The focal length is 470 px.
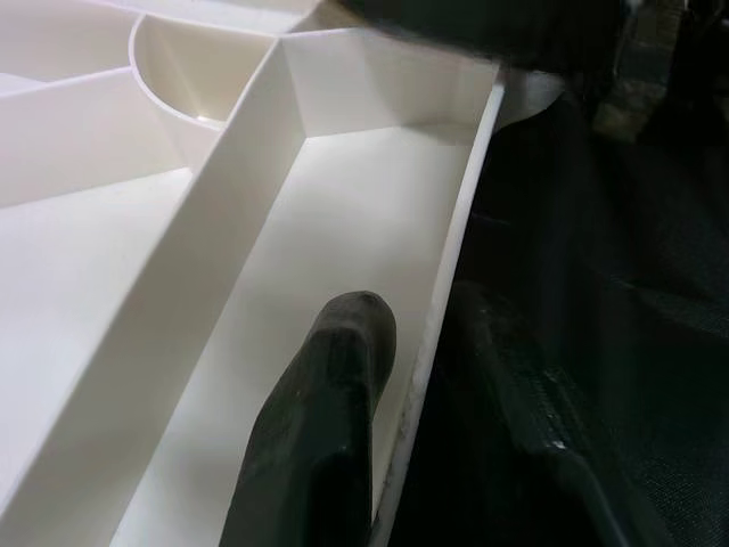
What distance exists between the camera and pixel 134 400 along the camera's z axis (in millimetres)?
105

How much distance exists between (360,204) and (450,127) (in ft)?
0.135

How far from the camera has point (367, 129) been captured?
16.1 cm

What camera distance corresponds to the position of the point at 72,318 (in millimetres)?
135

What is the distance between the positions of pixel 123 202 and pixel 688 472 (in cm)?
17.5

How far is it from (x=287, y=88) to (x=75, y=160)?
74 mm

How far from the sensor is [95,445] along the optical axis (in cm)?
9.6

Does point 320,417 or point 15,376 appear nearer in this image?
point 320,417

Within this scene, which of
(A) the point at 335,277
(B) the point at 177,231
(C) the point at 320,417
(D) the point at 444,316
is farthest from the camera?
(A) the point at 335,277

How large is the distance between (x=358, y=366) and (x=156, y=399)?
70 millimetres

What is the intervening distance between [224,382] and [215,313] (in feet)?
0.065

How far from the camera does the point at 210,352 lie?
12.9 cm

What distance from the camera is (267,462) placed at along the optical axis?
59 mm

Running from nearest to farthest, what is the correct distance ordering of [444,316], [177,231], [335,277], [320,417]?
1. [320,417]
2. [444,316]
3. [177,231]
4. [335,277]

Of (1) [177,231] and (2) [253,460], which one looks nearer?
(2) [253,460]

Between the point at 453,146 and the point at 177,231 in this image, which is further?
the point at 453,146

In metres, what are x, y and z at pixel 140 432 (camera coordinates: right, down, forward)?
(-0.056, 0.039, 0.110)

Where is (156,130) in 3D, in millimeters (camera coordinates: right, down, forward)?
(-70, -44, 147)

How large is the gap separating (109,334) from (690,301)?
13.8 cm

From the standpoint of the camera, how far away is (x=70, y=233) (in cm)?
15.3

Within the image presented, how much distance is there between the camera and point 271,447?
0.200 ft

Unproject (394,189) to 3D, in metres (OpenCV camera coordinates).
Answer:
(0.006, -0.025, 0.148)

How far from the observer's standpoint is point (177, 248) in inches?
4.24
